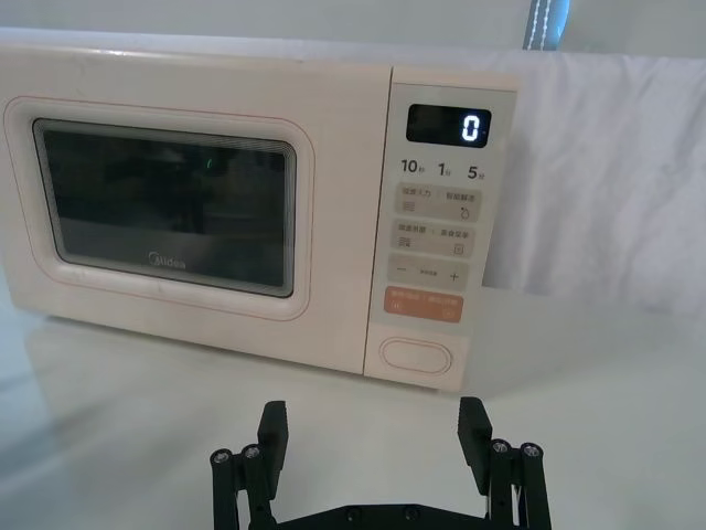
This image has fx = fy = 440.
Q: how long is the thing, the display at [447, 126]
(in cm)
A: 5.3 centimeters
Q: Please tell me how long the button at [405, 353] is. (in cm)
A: 5.5 centimeters
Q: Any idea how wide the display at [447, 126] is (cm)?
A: 2.2 centimeters
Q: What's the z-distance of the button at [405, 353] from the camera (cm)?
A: 34.7 centimeters
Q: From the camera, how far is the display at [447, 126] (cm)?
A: 28.0 centimeters
